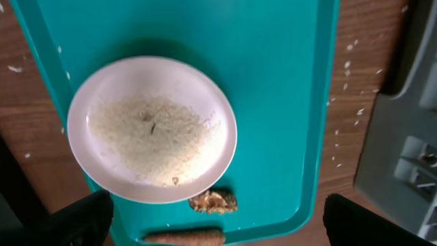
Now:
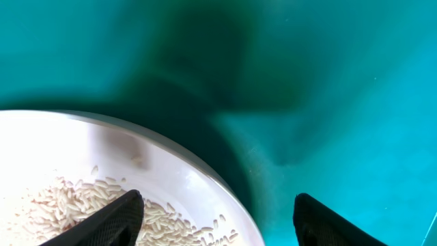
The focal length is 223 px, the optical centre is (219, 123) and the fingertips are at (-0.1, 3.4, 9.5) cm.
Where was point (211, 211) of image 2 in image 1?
[210, 109]
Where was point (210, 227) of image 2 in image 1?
[209, 118]
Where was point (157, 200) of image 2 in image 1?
[185, 105]
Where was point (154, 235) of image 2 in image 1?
[184, 122]
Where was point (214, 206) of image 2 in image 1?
[211, 106]
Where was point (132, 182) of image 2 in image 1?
[174, 95]
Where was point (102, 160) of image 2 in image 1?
[163, 86]
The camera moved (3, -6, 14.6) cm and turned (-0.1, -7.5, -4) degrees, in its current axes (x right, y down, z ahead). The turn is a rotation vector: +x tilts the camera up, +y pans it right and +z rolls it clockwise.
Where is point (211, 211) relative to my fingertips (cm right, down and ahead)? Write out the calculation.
Same point in image 1: (210, 109)
Lens distortion: small
Corrected for the turn = (210, 109) rotated by (0.1, 7.5, 4) degrees = (240, 109)
Disparity in y = 109 − 211 = -102 px
Pixels from centre = 109 − 123 = -14 px
Depth = (focal length × move down − pixels from centre × move ahead) / disparity = (223 × (-6) − (-14) × 14.6) / (-102) = (-1338 − (-204.4)) / (-102) = -1133.6 / (-102) = 11.1 cm
Right of the camera = (x − centre x) × depth / focal length = (211 − 219) × 11.1 / 223 = -0.4 cm
Down from the camera = (y − centre y) × depth / focal length = (211 − 123) × 11.1 / 223 = 4.4 cm
From the fingertips = (right, down, depth) − fingertips = (-0.4, 4.4, 11.1) − (-0.1, 3.4, 9.5) = (-0.3, 1.0, 1.6) cm
If I closed now, would that point be between the fingertips? maybe
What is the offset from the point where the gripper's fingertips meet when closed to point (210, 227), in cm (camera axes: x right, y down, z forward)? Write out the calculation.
Same point in image 1: (209, 118)
Lens distortion: small
Corrected for the turn = (209, 118) rotated by (0.1, 7.5, 4) degrees = (239, 118)
Disparity in y = 118 − 227 = -109 px
Pixels from centre = 118 − 123 = -5 px
Depth = (focal length × move down − pixels from centre × move ahead) / disparity = (223 × (-6) − (-5) × 14.6) / (-109) = (-1338 − (-73)) / (-109) = -1265 / (-109) = 11.6 cm
Right of the camera = (x − centre x) × depth / focal length = (210 − 219) × 11.6 / 223 = -0.5 cm
Down from the camera = (y − centre y) × depth / focal length = (227 − 123) × 11.6 / 223 = 5.4 cm
From the fingertips = (right, down, depth) − fingertips = (-0.5, 5.4, 11.6) − (-0.1, 3.4, 9.5) = (-0.4, 2.0, 2.1) cm
If I closed now, would that point be between the fingertips? no
